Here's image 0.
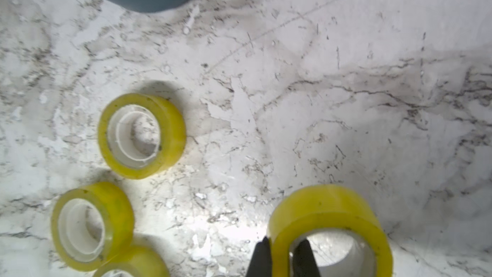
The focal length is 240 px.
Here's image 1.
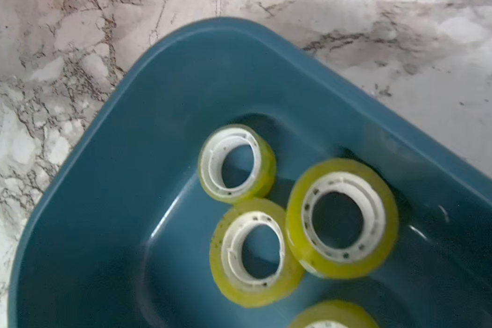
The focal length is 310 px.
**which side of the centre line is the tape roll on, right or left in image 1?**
Right

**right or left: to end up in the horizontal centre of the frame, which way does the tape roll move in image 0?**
Right

